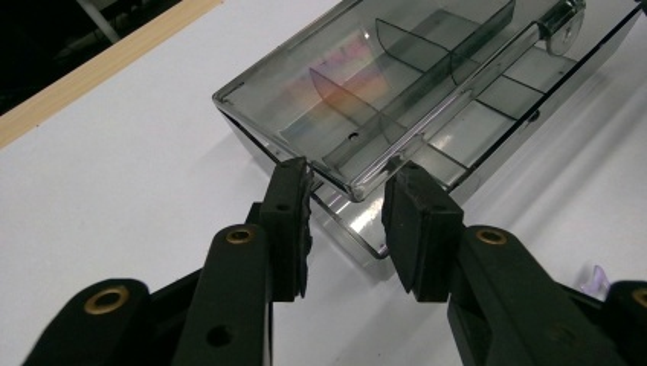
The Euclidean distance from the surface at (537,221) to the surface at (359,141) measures 4 inches.
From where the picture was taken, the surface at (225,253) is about 3 inches away.
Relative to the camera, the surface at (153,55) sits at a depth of 12 inches.
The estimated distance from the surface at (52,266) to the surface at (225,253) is 8 inches.
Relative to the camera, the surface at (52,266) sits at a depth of 8 inches.
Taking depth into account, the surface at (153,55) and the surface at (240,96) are 7 inches apart.
